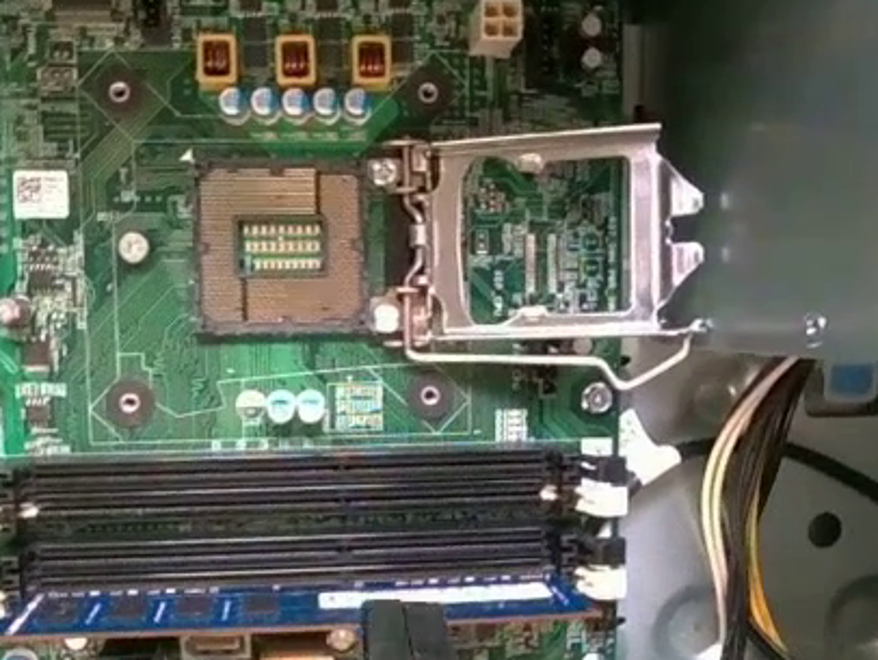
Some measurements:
[request] How much is the width of the processor socket?
[reply] 40 millimeters
[request] Based on this photo, what's the distance between the processor socket at (282, 245) and the ram at (187, 606)?
[reply] 90 millimeters
